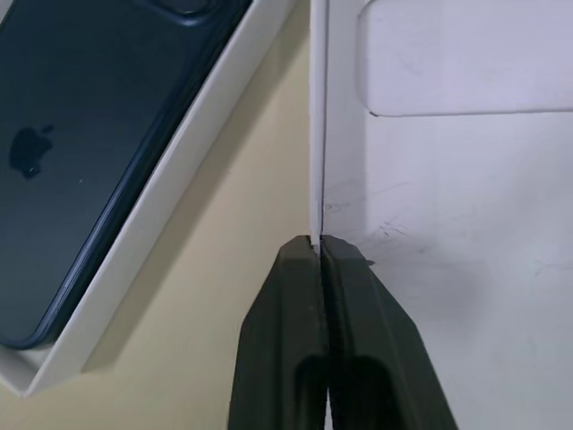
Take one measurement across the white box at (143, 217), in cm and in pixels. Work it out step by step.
True size: about 14.5 cm
Edges: (17, 392), (272, 41)
Apparent size = sqrt((272 - 17)^2 + (392 - 41)^2) = 434 px
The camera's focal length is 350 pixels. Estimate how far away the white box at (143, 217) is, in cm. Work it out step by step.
Distance = focal length * true size / apparent size = 350 * 14.5 / 434 = 11.7 cm
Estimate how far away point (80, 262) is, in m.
0.115
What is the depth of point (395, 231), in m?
0.102
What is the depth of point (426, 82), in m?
0.108
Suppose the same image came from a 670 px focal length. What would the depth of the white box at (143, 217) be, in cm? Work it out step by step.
Distance = focal length * true size / apparent size = 670 * 14.5 / 434 = 22.4 cm
